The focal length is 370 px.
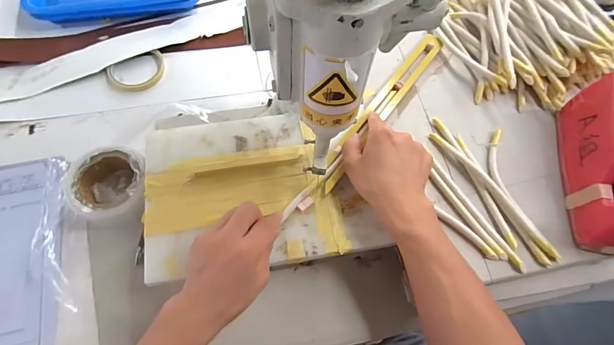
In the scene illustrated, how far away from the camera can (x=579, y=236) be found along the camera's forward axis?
439 millimetres

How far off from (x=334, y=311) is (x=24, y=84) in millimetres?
575

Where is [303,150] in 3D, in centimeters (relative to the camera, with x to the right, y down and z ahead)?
(-0.4, -2.8, 48.5)

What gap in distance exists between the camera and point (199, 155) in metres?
0.478

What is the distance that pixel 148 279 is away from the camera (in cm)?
41.0

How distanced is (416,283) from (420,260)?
27 millimetres

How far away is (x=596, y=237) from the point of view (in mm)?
425

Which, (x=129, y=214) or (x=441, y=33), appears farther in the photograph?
(x=441, y=33)

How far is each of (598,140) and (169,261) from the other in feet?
1.681

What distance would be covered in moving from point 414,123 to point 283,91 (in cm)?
25.9

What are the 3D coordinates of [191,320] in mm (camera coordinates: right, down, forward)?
(-108, 139, 346)

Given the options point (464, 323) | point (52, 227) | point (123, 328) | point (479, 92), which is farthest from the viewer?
point (479, 92)

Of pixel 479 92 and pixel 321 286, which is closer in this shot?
pixel 321 286

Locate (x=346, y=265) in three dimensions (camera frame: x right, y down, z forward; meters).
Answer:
(0.051, 0.122, 0.487)

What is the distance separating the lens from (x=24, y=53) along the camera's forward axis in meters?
0.581

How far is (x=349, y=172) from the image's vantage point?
0.433m

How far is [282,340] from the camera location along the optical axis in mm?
446

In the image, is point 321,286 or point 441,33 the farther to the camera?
point 441,33

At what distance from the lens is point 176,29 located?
2.054ft

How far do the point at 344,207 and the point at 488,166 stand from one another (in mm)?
198

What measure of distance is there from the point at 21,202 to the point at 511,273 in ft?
2.056

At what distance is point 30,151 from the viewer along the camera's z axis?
1.759ft

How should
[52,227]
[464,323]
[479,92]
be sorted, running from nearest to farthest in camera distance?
[464,323] → [52,227] → [479,92]
